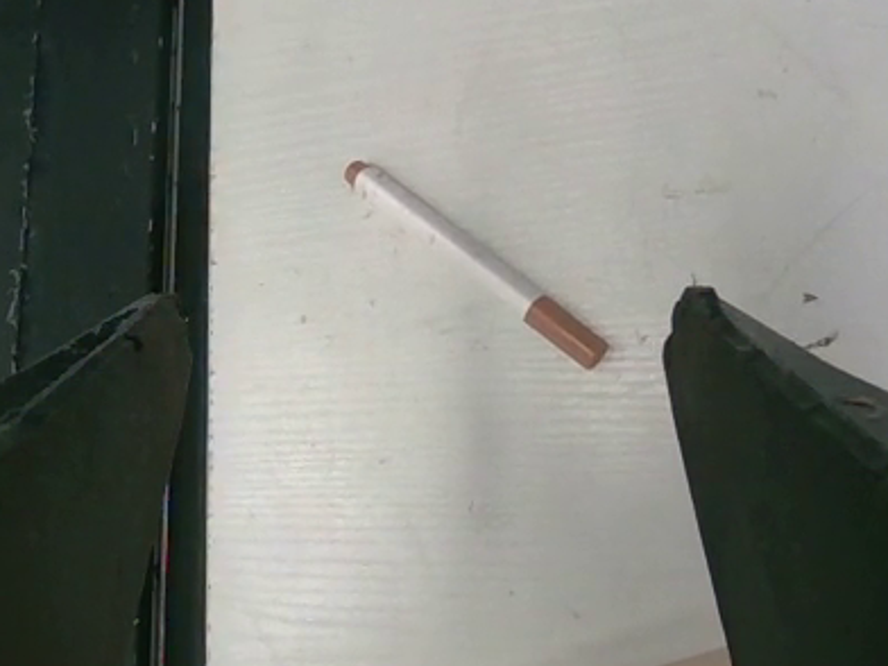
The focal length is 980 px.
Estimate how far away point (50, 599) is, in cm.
9.6
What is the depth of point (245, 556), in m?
0.38
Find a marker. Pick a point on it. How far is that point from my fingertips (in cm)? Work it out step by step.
Where the fingertips would meet: pixel (426, 318), depth ~ 14.9 cm
Marker: pixel (562, 329), depth ~ 36.2 cm
Ahead = object depth - fingertip depth = 36.2 - 14.9 = 21.3 cm
Right of the fingertips ~ 4.9 cm
Down from the fingertips ~ 3.0 cm
Total distance = sqrt(ahead**2 + right**2 + down**2) = sqrt(21.3**2 + 4.9**2 + 3.0**2) = 22.1 cm
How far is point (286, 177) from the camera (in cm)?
40.9
